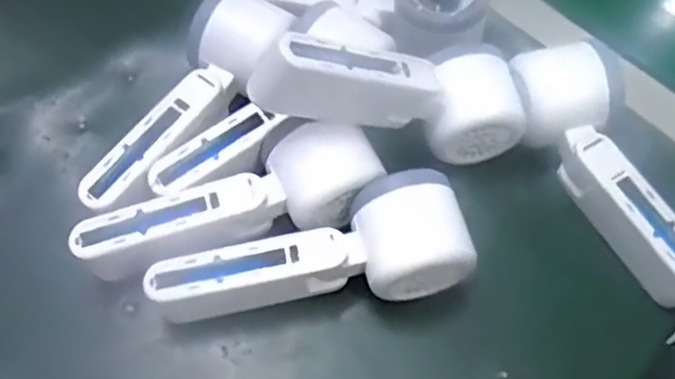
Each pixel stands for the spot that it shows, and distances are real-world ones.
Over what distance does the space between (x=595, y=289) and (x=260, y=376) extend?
193 mm

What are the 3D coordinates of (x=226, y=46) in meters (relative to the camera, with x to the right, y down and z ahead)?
(-0.067, -0.087, 0.407)

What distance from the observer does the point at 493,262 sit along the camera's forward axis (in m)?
0.388

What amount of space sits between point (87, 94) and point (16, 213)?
8.6 cm

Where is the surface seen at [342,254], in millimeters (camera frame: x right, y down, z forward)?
(3, 33, 343)

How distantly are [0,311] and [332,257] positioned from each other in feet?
0.571

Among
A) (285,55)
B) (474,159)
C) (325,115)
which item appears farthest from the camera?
(474,159)

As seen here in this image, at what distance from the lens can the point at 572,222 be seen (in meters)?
0.402

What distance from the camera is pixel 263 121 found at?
0.376m

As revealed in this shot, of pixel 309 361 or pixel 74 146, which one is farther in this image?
pixel 74 146

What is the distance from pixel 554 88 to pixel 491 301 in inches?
4.98

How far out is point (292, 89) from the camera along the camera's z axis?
32.6 cm

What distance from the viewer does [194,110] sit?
376mm

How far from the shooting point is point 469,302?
14.83 inches

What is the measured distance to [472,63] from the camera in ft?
1.294

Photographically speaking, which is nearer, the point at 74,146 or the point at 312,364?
the point at 312,364

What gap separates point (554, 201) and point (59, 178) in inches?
11.68

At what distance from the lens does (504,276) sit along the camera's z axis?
38.3cm

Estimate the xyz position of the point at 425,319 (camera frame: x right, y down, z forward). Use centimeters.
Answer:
(4.8, 7.2, 37.0)

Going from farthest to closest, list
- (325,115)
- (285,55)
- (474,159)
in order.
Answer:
(474,159), (325,115), (285,55)

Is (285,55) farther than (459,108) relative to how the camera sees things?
No

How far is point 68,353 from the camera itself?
348 millimetres

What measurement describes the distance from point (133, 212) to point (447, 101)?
0.179 meters
